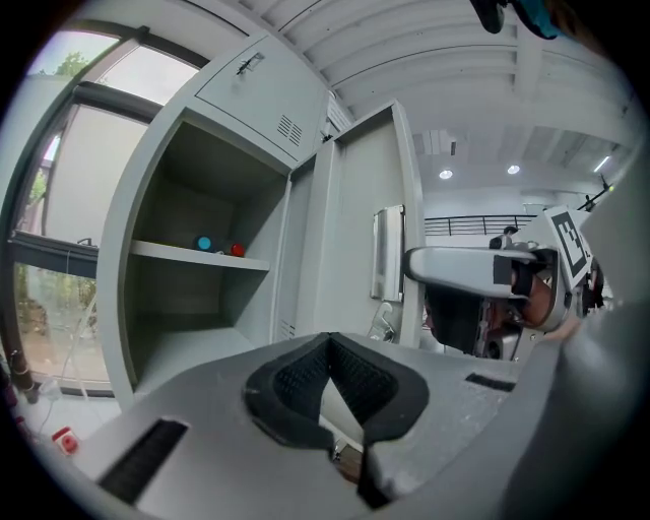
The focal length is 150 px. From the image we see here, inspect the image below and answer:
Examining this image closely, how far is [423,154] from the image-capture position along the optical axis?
12.573 ft

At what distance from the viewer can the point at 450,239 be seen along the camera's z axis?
4546 mm

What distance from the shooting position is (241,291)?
408 millimetres

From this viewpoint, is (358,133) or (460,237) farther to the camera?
(460,237)

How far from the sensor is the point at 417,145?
3.511m

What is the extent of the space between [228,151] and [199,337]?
443 mm

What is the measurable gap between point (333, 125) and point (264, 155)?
1.158 ft

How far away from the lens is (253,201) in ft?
1.476

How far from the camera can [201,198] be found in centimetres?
45.1

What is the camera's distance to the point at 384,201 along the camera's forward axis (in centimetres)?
15.6

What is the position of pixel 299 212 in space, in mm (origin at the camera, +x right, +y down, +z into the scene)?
(-52, -87, 282)

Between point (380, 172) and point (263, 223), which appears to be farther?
point (263, 223)

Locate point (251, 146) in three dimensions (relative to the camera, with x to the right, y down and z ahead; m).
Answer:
(-0.143, -0.214, 0.237)

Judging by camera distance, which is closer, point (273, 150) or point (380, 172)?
point (380, 172)

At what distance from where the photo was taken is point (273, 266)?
326mm

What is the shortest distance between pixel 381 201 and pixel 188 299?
648mm

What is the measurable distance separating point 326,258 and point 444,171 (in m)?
6.121

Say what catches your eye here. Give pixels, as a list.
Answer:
- door [356,234]
